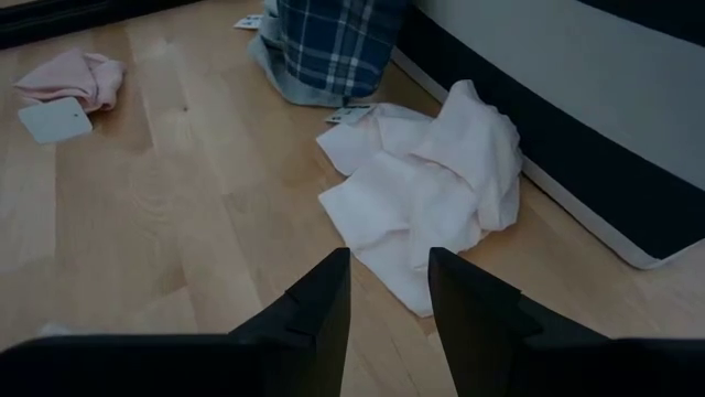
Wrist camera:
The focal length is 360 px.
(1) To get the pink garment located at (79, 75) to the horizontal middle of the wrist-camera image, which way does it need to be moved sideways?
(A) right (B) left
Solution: (A)
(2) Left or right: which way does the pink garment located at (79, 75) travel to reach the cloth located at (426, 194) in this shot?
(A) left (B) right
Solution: (B)
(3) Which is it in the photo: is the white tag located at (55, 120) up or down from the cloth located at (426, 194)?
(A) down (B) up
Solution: (B)
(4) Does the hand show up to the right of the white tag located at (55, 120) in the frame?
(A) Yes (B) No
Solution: (A)
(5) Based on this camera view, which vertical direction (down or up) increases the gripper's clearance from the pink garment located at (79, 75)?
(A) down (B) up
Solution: (A)
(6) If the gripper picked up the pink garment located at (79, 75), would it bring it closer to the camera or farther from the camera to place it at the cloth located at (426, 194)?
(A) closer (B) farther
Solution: (A)
